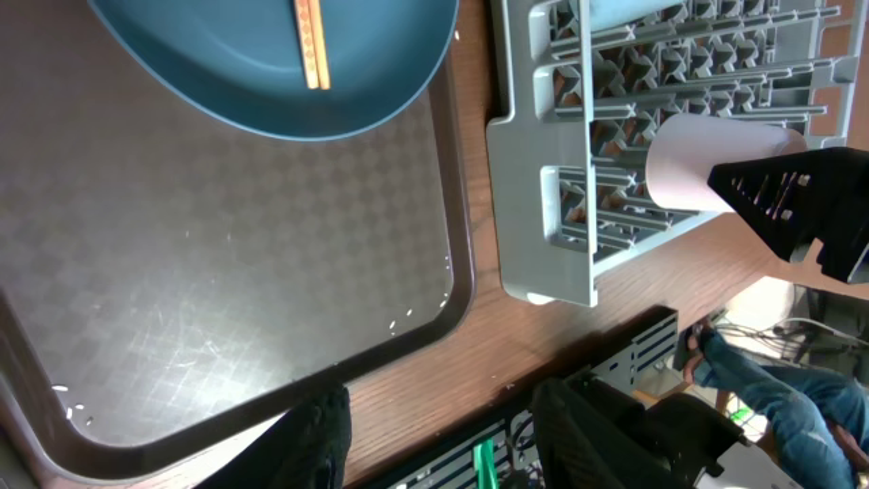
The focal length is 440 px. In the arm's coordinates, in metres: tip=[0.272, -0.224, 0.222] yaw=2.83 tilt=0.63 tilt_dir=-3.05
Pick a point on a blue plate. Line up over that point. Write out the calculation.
Blue plate: pixel (215, 46)
Spot straight below the gripper: (236, 230)
Error right in the image ~ -0.003 m
Error up in the image ~ 0.108 m
Image right, in the arm's axes = (cos(yaw), sin(yaw)) = (cos(2.83), sin(2.83)) = (-0.952, 0.307)
Image up, in the arm's axes = (-sin(yaw), cos(yaw)) = (-0.307, -0.952)
Move = error right * image right + error up * image up = -0.003 * (-0.952, 0.307) + 0.108 * (-0.307, -0.952) = (-0.030, -0.104) m
Goal = tip + move = (0.272, -0.224) + (-0.030, -0.104) = (0.242, -0.328) m
Distance to move = sqrt((-0.030)**2 + (-0.104)**2) = 0.108 m
Already lined up (within 0.02 m)? 0.108 >= 0.02, so no
